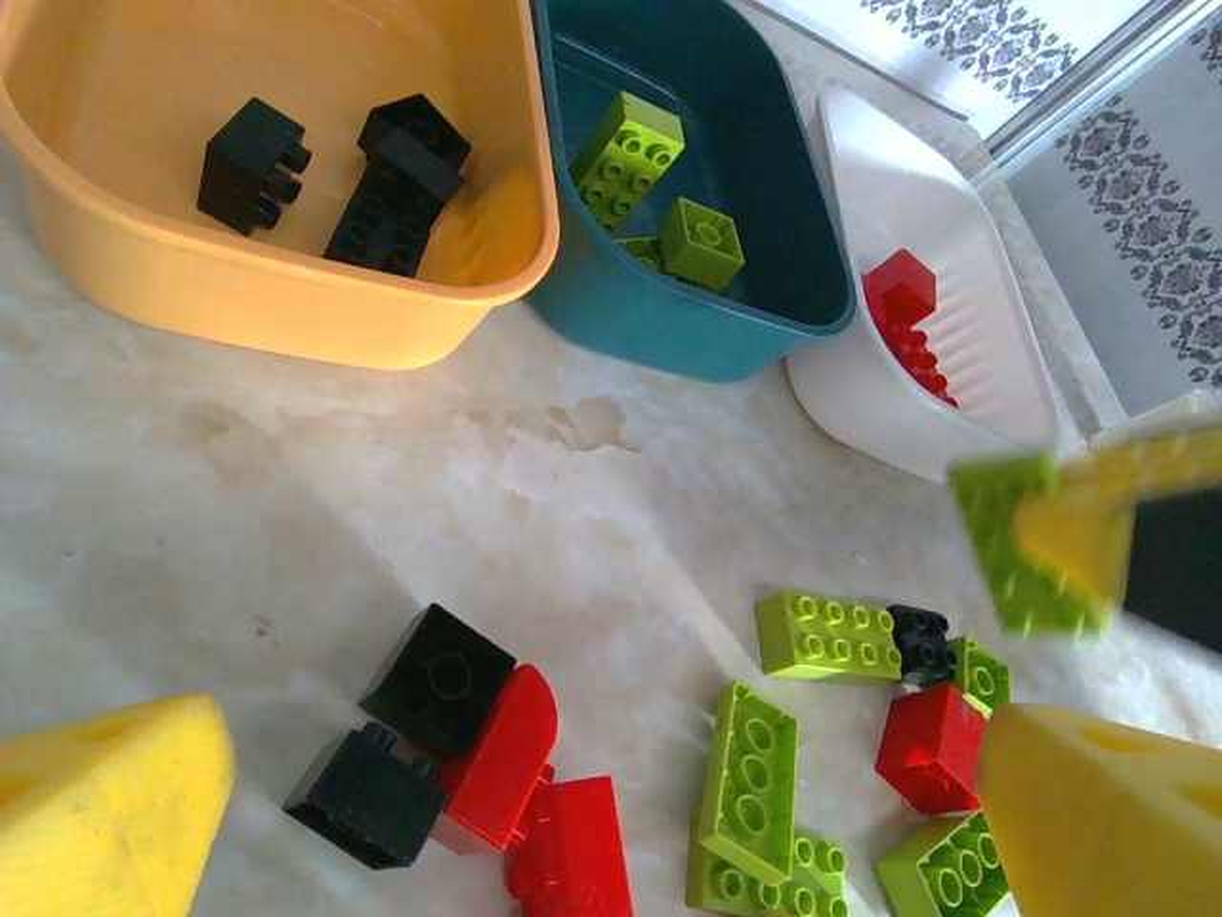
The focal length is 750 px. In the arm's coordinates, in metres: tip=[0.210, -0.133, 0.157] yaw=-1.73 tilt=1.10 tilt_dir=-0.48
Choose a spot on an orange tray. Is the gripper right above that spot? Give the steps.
Orange tray: at (117, 86)
Spot straight below the gripper: (339, 826)
Offset right in the picture ~ -0.118 m
Offset up in the picture ~ 0.233 m
Picture right, in the arm's axes = (cos(yaw), sin(yaw)) = (cos(-1.73), sin(-1.73)) = (-0.159, -0.987)
Picture up, in the arm's axes = (-sin(yaw), cos(yaw)) = (0.987, -0.159)
Move = offset right * picture right + offset up * picture up = -0.118 * (-0.159, -0.987) + 0.233 * (0.987, -0.159) = (0.249, 0.079) m
Goal = tip + move = (0.210, -0.133) + (0.249, 0.079) = (0.459, -0.054) m
Length of the move = sqrt(0.249**2 + 0.079**2) = 0.261 m
Lined up (within 0.02 m)? 0.261 >= 0.02, so no
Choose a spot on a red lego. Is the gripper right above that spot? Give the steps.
Red lego: at (936, 730)
Spot straight below the gripper: (339, 826)
Offset right in the picture ~ 0.238 m
Offset up in the picture ~ 0.051 m
Picture right, in the arm's axes = (cos(yaw), sin(yaw)) = (cos(-1.73), sin(-1.73)) = (-0.159, -0.987)
Picture up, in the arm's axes = (-sin(yaw), cos(yaw)) = (0.987, -0.159)
Move = offset right * picture right + offset up * picture up = 0.238 * (-0.159, -0.987) + 0.051 * (0.987, -0.159) = (0.012, -0.243) m
Goal = tip + move = (0.210, -0.133) + (0.012, -0.243) = (0.222, -0.376) m
Length of the move = sqrt(0.012**2 + (-0.243)**2) = 0.243 m
Lined up (within 0.02 m)? 0.243 >= 0.02, so no
